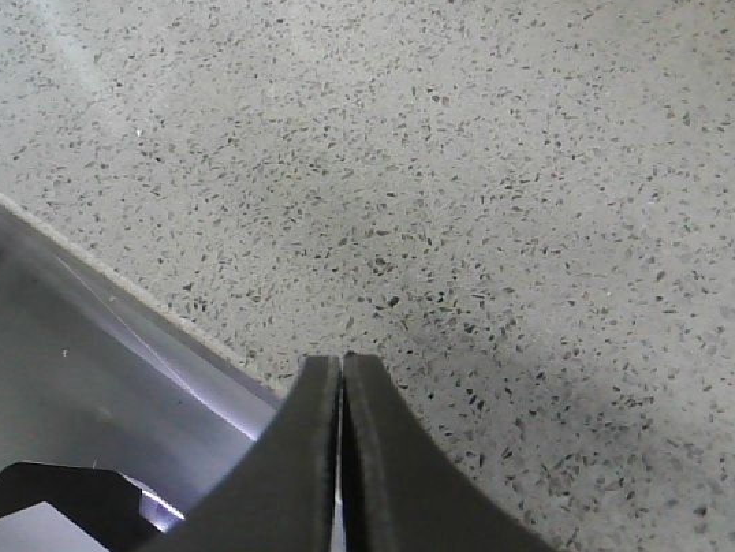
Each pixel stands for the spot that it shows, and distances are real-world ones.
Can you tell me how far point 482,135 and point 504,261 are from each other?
4.9 cm

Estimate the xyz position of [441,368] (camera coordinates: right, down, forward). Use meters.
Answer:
(0.022, 0.027, 0.200)

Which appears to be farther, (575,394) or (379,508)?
(575,394)

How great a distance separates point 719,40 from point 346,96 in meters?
0.14

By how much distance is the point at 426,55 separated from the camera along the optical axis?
0.25m

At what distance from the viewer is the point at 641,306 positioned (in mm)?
207

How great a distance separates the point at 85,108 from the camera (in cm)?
24.3

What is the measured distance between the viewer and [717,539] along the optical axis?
0.590 ft

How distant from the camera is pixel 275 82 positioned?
24.6 centimetres

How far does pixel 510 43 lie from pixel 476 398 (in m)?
0.14

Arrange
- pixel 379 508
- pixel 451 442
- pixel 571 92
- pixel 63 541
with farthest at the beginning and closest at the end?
pixel 63 541 > pixel 571 92 > pixel 451 442 > pixel 379 508

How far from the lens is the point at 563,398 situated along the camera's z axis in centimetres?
19.5

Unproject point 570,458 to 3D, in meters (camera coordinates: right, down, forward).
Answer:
(0.055, 0.049, 0.189)

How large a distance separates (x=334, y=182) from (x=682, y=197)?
113 mm

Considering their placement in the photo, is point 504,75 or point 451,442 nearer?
point 451,442

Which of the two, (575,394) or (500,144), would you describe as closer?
(575,394)

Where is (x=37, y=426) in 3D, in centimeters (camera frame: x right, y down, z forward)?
(-47.4, 21.6, 96.6)

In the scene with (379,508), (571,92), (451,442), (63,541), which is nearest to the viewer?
(379,508)

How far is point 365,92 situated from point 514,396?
0.392 feet

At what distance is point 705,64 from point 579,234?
86mm

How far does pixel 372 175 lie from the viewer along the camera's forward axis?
228 mm

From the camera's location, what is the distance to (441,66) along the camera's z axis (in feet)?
0.81

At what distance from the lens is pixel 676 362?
0.653ft
